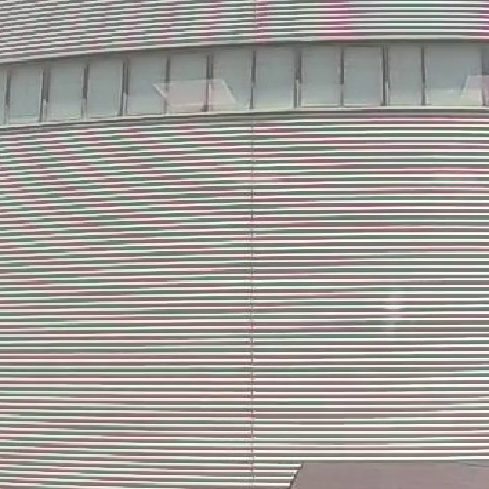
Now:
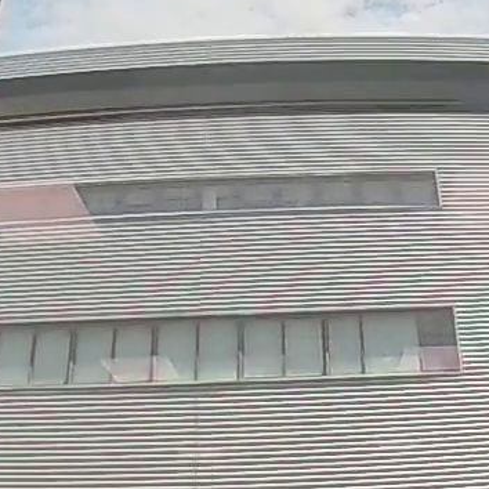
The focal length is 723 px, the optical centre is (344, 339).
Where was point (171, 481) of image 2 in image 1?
[230, 202]
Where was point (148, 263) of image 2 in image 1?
out of view
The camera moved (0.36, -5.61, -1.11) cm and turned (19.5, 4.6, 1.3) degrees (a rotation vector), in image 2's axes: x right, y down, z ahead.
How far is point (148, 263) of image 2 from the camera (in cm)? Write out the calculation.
Same point in image 1: out of view, so can't triangulate
Depth by eye ≈ 135.1 cm
